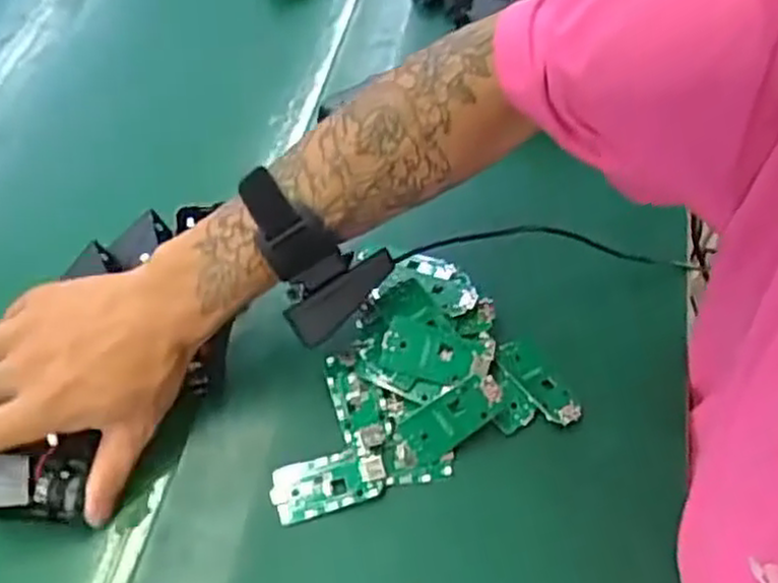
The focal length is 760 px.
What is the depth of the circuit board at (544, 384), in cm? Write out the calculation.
Edges: (503, 343), (575, 422)
Physical span ≈ 6.6 cm
Span in pixels = √((575 - 503)² + (422 - 343)²) = 107 px
Distance from the camera = focal length × physical span / span in pixels = 760 × 6.6 / 107 = 46.9 cm
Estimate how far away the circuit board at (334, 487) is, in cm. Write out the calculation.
Edges: (270, 500), (384, 469)
Physical span ≈ 6.7 cm
Span in pixels = √((384 - 270)² + (500 - 469)²) = 118 px
Distance from the camera = focal length × physical span / span in pixels = 760 × 6.7 / 118 = 43.2 cm
